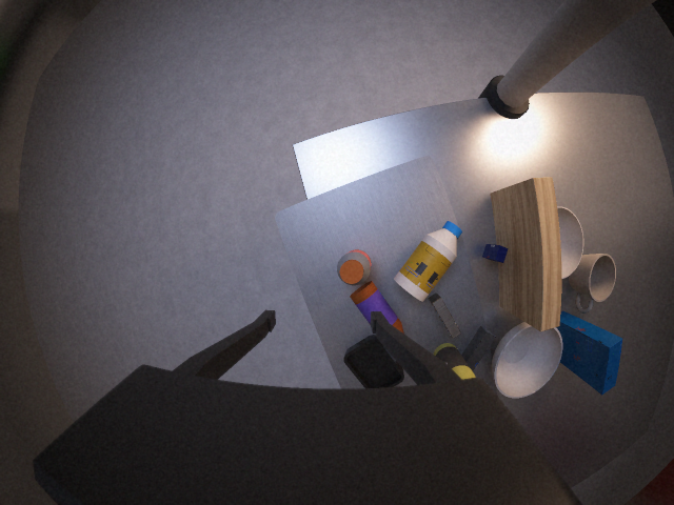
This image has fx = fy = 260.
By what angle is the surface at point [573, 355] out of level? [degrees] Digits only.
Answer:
90
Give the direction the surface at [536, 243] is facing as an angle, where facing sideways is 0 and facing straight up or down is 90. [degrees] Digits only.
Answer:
2
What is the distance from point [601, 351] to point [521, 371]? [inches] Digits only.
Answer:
7.1
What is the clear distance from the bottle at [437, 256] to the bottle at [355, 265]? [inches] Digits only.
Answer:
1.5
